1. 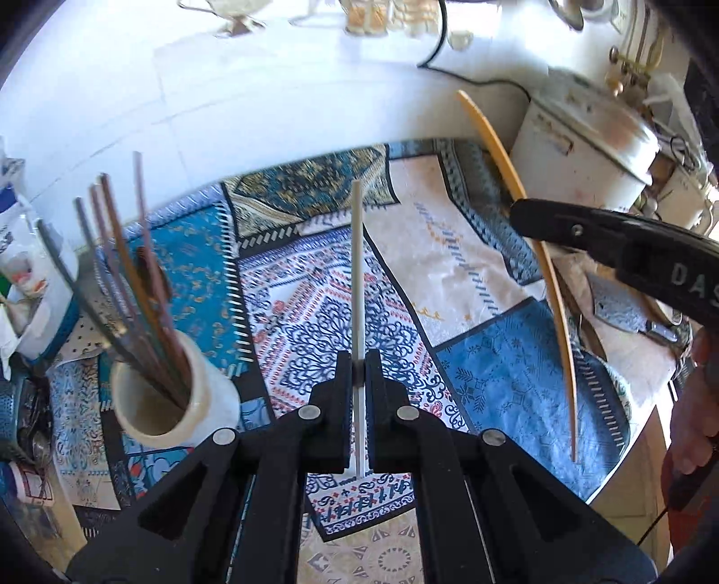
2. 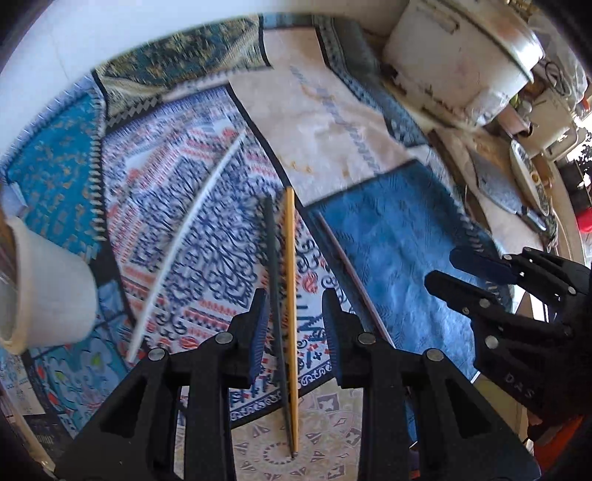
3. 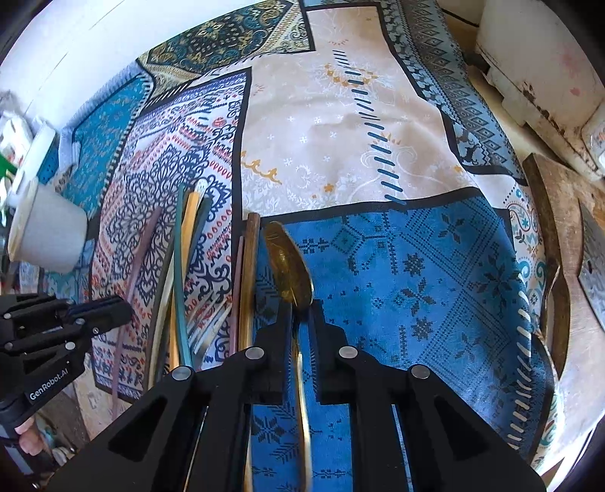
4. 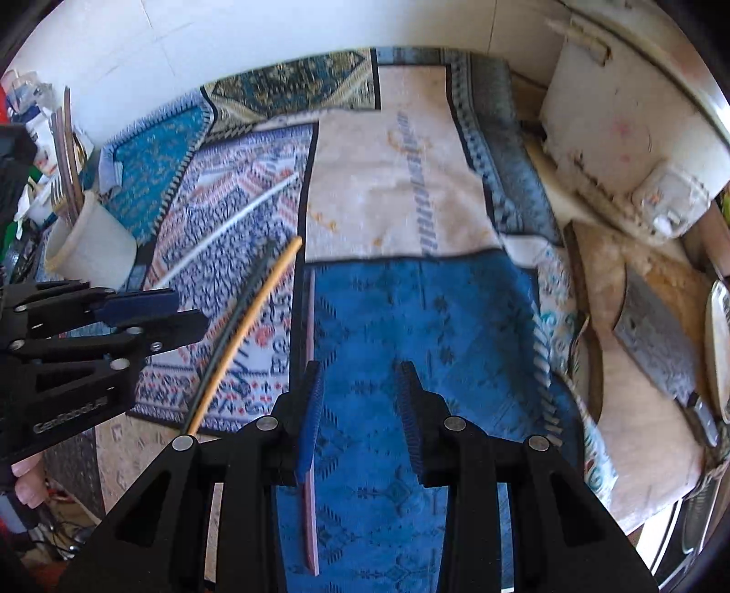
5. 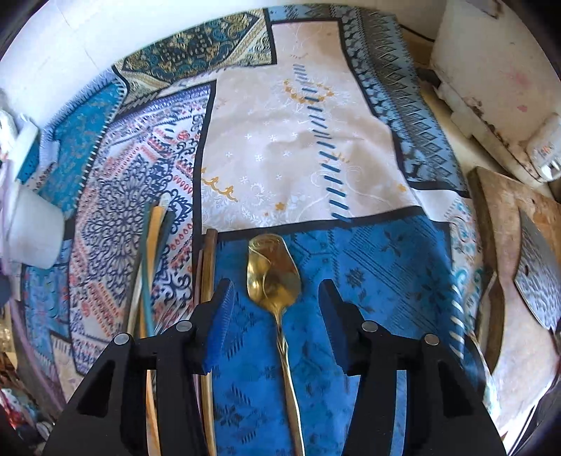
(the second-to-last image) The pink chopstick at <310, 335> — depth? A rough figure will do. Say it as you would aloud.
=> one hundred ninety-seven millimetres
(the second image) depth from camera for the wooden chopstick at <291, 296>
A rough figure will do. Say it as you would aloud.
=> one hundred seventy-two millimetres
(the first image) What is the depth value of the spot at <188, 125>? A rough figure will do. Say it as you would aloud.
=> two hundred thirty-eight millimetres
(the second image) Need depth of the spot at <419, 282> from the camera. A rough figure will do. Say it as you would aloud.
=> two hundred two millimetres
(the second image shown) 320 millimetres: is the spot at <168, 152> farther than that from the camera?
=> no
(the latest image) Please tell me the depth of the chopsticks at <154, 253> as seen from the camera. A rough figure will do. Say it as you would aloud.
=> one hundred thirty-five millimetres
